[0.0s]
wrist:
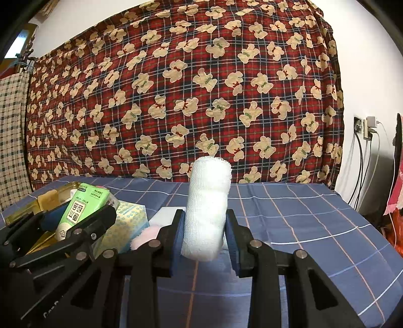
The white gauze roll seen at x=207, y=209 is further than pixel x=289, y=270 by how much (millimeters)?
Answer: About 46 mm
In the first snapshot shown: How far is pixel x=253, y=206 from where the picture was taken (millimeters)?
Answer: About 362 mm
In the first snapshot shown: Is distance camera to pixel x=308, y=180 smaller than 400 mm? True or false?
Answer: False
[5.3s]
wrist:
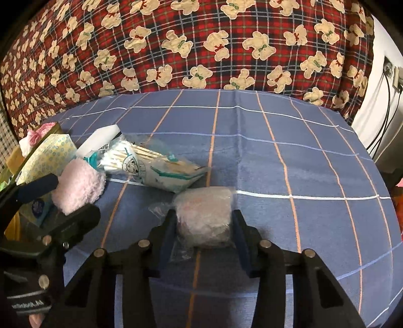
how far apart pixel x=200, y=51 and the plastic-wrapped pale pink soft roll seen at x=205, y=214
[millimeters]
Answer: About 352 mm
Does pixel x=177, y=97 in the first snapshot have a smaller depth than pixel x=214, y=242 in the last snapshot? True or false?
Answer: False
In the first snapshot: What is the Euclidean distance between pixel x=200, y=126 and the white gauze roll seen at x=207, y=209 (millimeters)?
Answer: About 391 mm
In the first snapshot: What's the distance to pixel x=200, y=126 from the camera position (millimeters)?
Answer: About 459 mm
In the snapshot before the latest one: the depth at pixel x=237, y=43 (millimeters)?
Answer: About 358 mm
